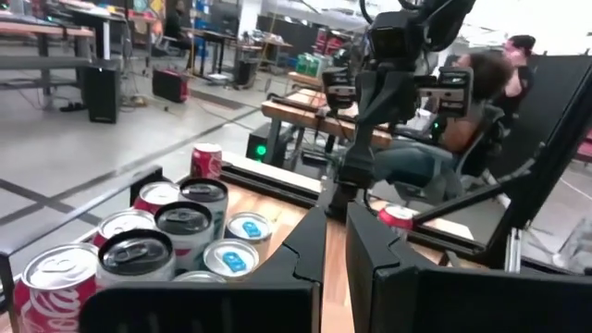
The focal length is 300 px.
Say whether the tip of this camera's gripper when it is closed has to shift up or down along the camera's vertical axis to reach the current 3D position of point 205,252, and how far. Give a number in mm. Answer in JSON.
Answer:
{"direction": "down", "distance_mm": 59}

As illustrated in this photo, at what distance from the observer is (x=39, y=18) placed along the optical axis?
9.953ft

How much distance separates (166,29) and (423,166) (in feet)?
16.66

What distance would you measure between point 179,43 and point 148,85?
1.06 meters

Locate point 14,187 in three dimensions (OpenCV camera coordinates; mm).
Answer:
(-1866, 121, 1951)

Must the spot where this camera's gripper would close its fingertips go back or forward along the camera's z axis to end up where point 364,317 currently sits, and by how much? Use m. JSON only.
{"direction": "back", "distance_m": 0.036}

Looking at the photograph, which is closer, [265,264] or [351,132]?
[265,264]

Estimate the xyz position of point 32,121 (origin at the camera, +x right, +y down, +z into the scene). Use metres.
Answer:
(-2.588, -0.462, 2.891)

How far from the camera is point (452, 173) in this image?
6.395 feet

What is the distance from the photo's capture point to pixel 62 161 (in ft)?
7.78

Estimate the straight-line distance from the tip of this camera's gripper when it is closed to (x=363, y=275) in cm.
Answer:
3.8

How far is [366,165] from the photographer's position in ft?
2.21

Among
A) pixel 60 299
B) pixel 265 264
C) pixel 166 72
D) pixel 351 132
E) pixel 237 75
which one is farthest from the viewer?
pixel 237 75

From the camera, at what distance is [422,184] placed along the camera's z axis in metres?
2.07

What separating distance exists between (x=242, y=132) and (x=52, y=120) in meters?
1.98

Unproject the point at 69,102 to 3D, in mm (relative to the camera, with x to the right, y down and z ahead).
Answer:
(-2543, -744, 3304)

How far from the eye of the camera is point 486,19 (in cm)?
403.0

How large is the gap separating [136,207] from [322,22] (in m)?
5.33

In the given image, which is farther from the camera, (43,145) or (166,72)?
(166,72)

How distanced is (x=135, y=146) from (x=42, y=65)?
4.163 ft

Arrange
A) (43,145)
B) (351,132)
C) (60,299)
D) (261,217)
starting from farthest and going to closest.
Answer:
(43,145)
(351,132)
(261,217)
(60,299)

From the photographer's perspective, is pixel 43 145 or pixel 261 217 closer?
pixel 261 217

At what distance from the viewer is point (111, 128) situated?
3.17 m

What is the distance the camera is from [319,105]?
1944mm

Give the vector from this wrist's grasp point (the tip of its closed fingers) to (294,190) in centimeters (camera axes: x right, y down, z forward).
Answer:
(-1.9, 3.8, 70.5)

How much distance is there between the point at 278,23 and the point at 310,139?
10.129 feet

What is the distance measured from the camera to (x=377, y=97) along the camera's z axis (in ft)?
1.12
